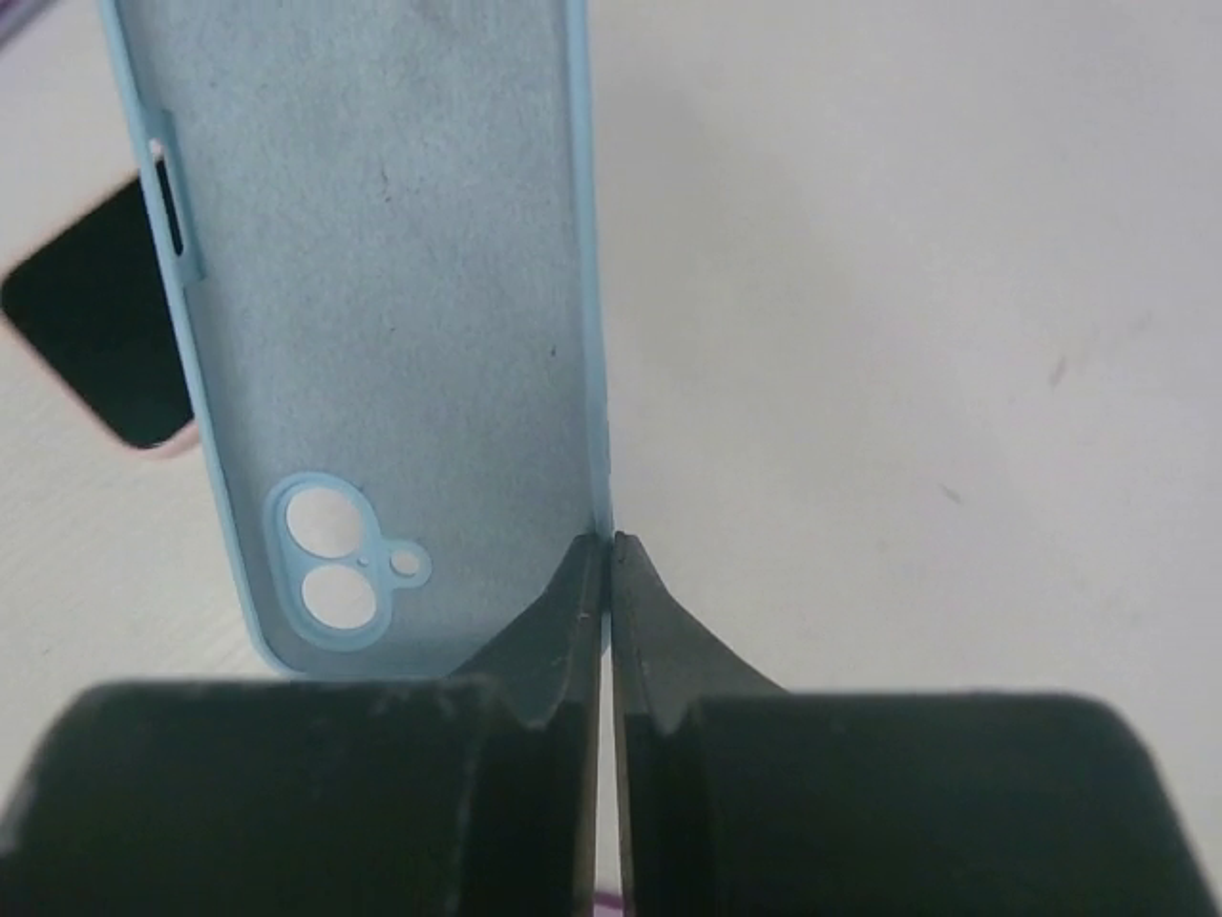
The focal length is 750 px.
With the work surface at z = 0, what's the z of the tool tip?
The tips are 0.114 m up.
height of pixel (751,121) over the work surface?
It's 0.000 m up.
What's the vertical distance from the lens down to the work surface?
It's 0.262 m up.
